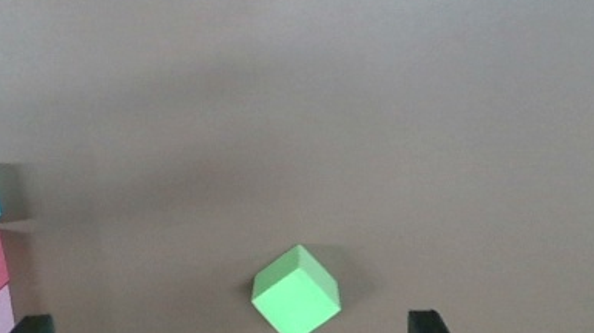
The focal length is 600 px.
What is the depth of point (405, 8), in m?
0.574
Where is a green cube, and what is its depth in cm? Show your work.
Location: (295, 293)
Edge pixels: (272, 262), (319, 325)
Apparent size = sqrt((319 - 272)^2 + (325 - 262)^2) = 79 px
Real size: about 7.6 cm
Depth = focal length * real size / apparent size = 600 * 7.6 / 79 = 57.7 cm
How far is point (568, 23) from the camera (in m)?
0.568
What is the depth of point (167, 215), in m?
0.620
